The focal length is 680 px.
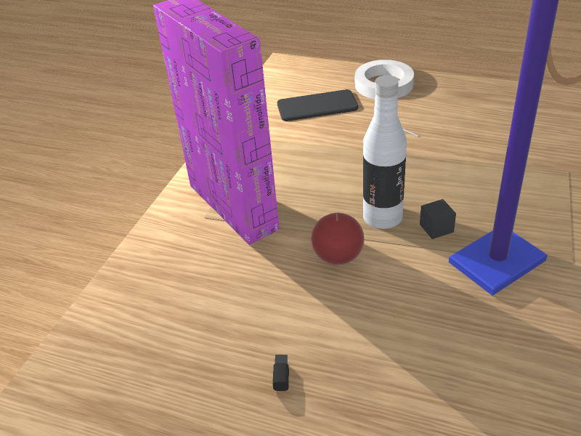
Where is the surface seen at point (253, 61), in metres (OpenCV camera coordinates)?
(-0.045, -0.192, 0.833)

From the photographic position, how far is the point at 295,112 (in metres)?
1.254

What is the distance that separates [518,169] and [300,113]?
52.0 cm

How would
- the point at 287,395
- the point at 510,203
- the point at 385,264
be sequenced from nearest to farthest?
the point at 287,395
the point at 510,203
the point at 385,264

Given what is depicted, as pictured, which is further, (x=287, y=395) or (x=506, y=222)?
(x=506, y=222)

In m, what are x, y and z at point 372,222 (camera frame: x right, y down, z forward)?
(0.122, 0.007, 1.009)

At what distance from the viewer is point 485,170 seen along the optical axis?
109.8 centimetres

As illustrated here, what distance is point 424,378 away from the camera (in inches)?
31.71

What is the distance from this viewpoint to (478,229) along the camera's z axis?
3.257 feet

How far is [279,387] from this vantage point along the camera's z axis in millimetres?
801

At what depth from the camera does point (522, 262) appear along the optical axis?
91.6 cm

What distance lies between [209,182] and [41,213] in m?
1.403

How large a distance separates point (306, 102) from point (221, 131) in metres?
0.409

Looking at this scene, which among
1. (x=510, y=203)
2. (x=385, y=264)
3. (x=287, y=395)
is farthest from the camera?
(x=385, y=264)

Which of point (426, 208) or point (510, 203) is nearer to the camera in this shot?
point (510, 203)

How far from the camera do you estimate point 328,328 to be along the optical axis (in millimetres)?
874

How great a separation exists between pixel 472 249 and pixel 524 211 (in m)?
0.134

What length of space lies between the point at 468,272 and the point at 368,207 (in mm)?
175

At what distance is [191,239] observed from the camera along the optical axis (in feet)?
3.348

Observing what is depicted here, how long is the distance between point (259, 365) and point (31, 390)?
0.281 meters

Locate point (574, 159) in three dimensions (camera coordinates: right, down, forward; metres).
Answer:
(0.463, -0.095, 1.107)

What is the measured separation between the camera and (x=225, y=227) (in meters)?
1.036
